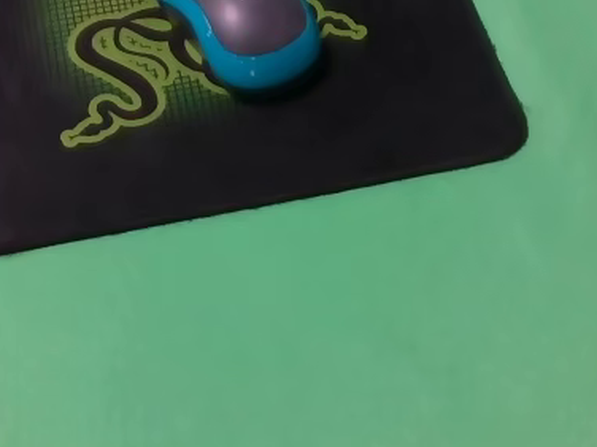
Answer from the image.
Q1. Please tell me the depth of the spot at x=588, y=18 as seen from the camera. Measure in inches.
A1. That's 18.4 in.

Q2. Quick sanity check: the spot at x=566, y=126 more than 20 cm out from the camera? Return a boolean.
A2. True

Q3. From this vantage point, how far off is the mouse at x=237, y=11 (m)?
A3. About 0.412 m from the camera.

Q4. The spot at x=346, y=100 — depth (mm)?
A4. Depth: 435 mm.

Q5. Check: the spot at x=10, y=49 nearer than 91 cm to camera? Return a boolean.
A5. True

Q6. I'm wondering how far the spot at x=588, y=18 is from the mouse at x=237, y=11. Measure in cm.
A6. Looks like 17.4 cm.

